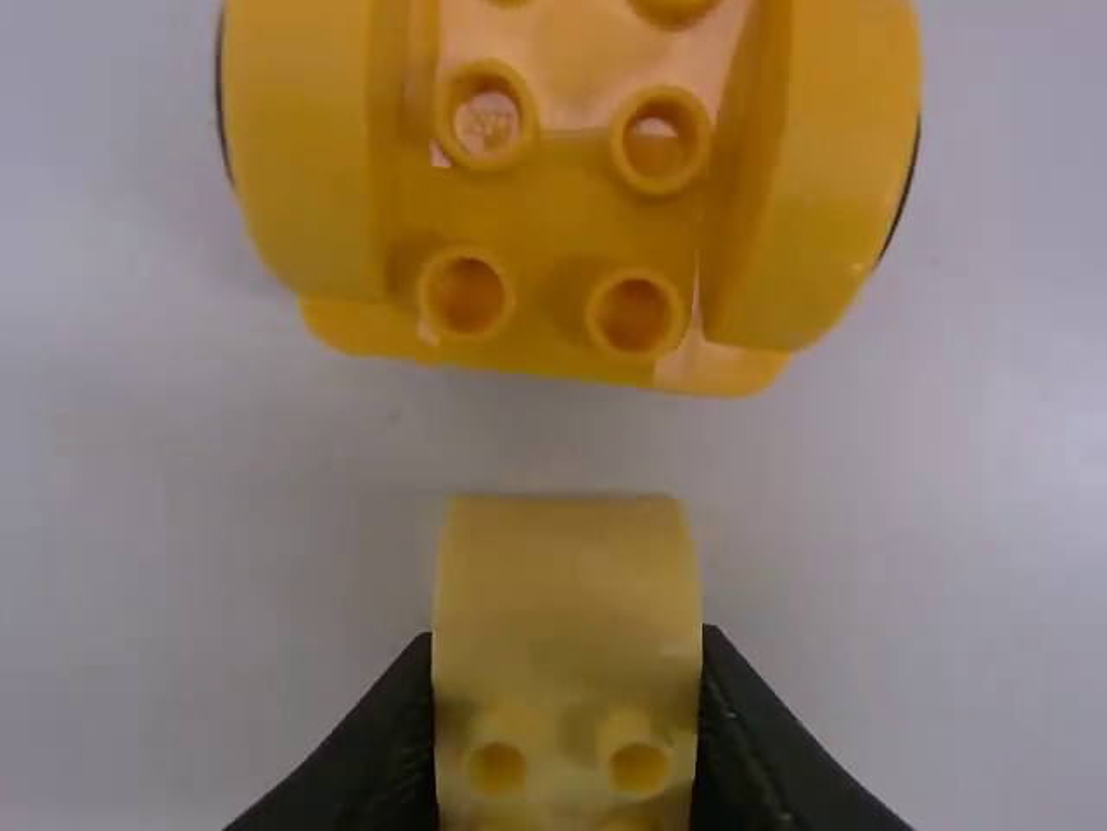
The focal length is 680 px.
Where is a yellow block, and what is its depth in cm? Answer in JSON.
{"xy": [569, 632], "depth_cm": 7.7}
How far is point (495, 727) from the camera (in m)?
0.076
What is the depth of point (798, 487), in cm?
9.8
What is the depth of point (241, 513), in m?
0.095
